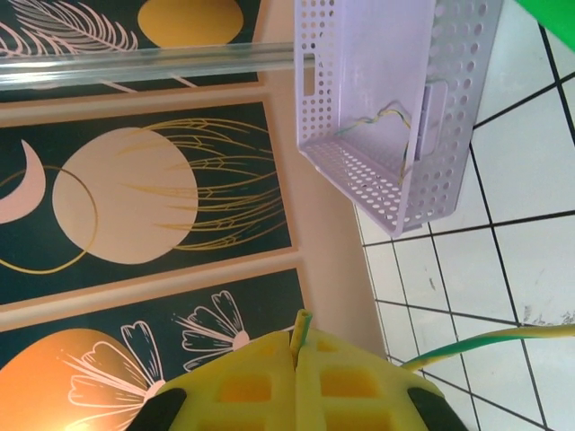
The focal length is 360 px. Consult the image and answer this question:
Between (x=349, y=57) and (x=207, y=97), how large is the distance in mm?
299

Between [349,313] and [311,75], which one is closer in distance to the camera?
[311,75]

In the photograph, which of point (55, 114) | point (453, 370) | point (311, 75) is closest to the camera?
point (453, 370)

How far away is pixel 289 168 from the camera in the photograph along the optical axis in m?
0.725

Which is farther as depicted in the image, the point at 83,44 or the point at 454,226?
the point at 83,44

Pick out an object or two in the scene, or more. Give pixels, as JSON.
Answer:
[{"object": "thin wire", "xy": [387, 111]}]

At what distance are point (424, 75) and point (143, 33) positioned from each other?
0.529 m

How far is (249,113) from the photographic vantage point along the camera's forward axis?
0.729 meters

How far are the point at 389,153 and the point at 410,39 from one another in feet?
0.487

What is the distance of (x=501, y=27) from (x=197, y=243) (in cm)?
55.3

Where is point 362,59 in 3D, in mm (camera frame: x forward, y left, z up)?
(531, -113, 240)

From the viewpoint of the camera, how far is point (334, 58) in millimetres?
590

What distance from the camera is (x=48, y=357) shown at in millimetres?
590

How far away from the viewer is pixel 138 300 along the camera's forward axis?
634 mm

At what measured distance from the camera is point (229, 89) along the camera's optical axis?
0.726 meters

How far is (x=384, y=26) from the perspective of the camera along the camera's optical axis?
1.516 ft

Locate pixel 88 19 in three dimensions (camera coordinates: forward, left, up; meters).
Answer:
(0.559, 0.316, 0.318)

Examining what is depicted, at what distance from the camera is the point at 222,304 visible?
66.6 centimetres
